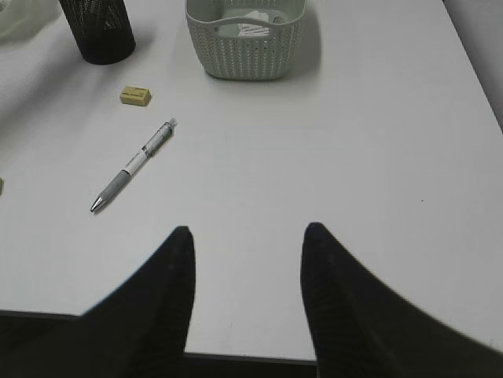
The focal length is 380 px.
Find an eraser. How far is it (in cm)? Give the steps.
Position in the image: (131, 96)
Opposite edges: (121, 94), (150, 98)
Apparent span = sqrt((150 - 121)**2 + (98 - 94)**2) = 29 px
Real span ~ 3.6 cm
Distance = focal length * real span / apparent span = 380 * 3.6 / 29 = 47.2 cm
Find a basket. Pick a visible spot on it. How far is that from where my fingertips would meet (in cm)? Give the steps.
Where the fingertips would meet: at (249, 255), depth ~ 12.1 cm
Basket: at (231, 55), depth ~ 48.1 cm
Ahead = object depth - fingertip depth = 48.1 - 12.1 = 36.0 cm
Right of the fingertips ~ -2.6 cm
Down from the fingertips ~ -17.3 cm
Total distance = sqrt(ahead**2 + right**2 + down**2) = sqrt(36.0**2 + (-2.6)**2 + (-17.3)**2) = 40.0 cm
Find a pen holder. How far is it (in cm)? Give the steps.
Position in the image: (100, 25)
Opposite edges: (74, 35), (128, 20)
Apparent span = sqrt((128 - 74)**2 + (35 - 20)**2) = 56 px
Real span ~ 7.4 cm
Distance = focal length * real span / apparent span = 380 * 7.4 / 56 = 50.2 cm
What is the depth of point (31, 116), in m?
0.483
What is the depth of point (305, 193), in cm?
40.6
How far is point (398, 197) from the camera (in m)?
0.402
